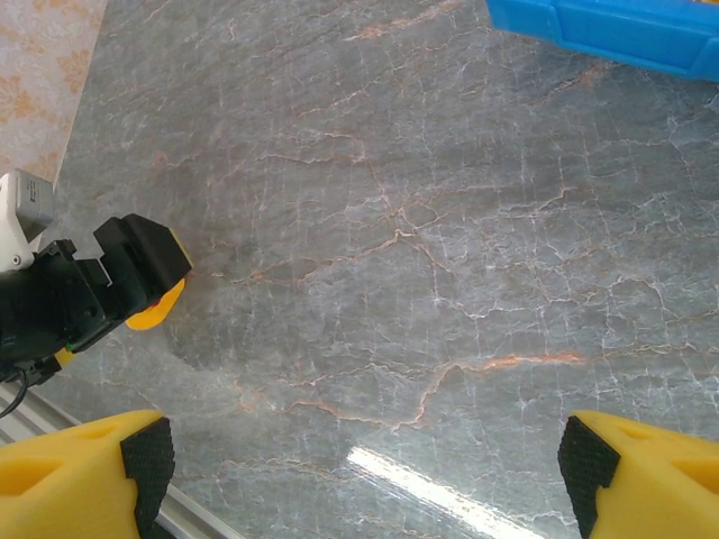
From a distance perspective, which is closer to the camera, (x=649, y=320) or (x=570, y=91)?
(x=649, y=320)

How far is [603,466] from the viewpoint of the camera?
78 mm

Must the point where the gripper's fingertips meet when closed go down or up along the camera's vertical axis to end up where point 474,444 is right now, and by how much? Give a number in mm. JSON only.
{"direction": "down", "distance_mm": 70}

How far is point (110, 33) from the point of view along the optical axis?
1.652ft

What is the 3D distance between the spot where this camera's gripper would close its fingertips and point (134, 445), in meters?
0.045

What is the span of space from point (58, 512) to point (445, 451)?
0.238 metres

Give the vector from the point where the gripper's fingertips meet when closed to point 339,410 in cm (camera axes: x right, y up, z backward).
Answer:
(-1.7, -6.4, -20.8)

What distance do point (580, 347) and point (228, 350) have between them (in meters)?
0.256

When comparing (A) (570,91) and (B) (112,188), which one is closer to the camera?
(A) (570,91)

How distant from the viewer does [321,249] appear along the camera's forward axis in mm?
327

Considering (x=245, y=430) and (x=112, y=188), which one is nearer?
(x=245, y=430)

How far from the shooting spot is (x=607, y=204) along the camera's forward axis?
0.803 feet

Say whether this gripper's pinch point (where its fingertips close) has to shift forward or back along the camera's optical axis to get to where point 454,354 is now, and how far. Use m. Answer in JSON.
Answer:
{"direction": "forward", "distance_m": 0.178}

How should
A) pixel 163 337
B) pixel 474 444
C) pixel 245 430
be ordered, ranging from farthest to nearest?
1. pixel 163 337
2. pixel 245 430
3. pixel 474 444

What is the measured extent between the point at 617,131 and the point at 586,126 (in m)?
0.016

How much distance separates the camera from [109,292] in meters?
0.276

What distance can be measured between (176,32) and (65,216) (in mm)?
238

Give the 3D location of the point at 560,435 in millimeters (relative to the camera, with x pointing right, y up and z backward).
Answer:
(107, -93, -239)

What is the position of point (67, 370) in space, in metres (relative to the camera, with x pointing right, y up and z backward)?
(-0.305, -0.107, -0.448)

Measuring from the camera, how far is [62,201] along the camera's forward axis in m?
0.498

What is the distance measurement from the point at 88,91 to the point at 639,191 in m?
0.567

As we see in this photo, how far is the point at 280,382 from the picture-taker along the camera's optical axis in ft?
1.073

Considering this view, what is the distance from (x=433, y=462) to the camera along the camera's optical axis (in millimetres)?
268

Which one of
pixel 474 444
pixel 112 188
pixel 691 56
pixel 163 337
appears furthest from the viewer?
pixel 112 188

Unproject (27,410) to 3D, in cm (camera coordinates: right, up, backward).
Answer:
(-36.3, -15.6, -46.9)

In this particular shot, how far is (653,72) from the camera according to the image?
9.60 inches

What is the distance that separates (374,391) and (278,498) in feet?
0.363
